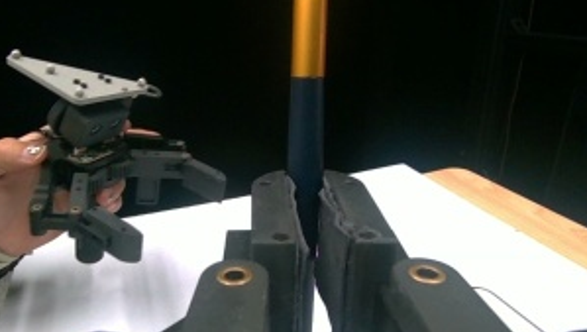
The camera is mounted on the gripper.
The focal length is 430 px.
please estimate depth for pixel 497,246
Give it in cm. 43.0 centimeters.
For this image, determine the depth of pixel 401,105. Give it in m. 1.363 meters.
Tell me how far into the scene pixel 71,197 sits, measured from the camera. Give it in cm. 26.6 centimeters.
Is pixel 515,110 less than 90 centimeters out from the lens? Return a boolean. False
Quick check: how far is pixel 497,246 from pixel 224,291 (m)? 0.428 meters.
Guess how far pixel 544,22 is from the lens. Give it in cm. 132.5 centimeters.
